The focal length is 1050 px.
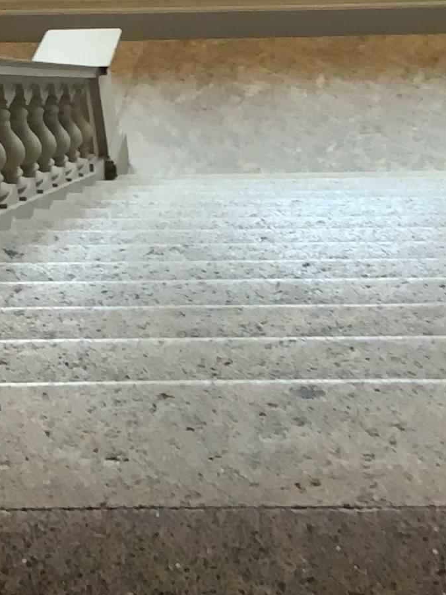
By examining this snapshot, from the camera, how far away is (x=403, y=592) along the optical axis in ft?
5.74

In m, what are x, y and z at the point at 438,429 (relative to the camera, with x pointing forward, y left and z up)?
(2.08, -0.42, -0.26)

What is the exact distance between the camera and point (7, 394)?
2327mm

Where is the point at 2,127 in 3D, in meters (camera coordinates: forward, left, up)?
(4.88, 1.02, 0.79)

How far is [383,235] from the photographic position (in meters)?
4.07

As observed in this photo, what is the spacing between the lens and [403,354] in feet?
8.29

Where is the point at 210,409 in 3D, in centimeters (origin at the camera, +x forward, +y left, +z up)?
(225, 3, -23)

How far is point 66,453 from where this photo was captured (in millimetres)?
2066

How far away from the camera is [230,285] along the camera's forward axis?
11.0 ft

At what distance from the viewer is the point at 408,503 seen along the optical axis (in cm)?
190

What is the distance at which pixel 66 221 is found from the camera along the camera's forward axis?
439 cm

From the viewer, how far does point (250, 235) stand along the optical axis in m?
4.11
